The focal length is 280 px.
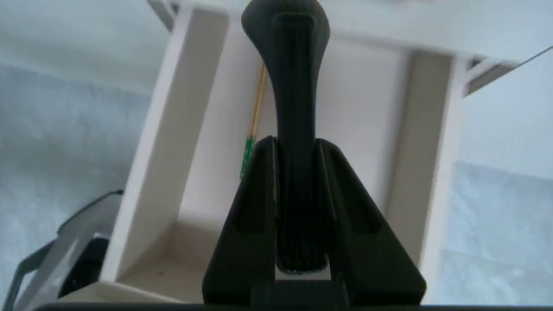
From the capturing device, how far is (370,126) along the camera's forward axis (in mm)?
450

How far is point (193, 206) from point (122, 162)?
1.696 ft

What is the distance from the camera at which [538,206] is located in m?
0.737

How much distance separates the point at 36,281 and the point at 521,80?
89.9 centimetres

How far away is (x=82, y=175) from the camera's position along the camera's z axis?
0.861 m

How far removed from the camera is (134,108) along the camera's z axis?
84.8cm

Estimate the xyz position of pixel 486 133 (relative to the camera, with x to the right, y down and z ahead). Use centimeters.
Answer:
(38.4, -4.0, 50.3)

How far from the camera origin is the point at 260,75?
18.54 inches

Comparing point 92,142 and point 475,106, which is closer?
point 475,106

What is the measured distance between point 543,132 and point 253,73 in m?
0.482

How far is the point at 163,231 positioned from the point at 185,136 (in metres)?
0.143

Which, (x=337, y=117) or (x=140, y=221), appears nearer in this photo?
(x=140, y=221)

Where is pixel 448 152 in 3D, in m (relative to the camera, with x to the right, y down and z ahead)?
(0.195, -0.003, 0.312)

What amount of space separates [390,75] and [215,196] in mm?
345

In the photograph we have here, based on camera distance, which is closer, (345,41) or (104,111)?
(345,41)

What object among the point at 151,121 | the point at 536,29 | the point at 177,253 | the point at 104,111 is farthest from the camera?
the point at 104,111

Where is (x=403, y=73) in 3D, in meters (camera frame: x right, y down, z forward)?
(0.203, -0.129, 0.442)

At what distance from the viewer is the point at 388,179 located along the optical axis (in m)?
0.437

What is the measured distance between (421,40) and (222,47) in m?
0.304

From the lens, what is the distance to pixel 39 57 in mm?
577

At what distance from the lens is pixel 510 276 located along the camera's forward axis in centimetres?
74.2

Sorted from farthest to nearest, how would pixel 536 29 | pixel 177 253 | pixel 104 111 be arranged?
1. pixel 104 111
2. pixel 177 253
3. pixel 536 29

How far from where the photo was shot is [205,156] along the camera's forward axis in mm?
460
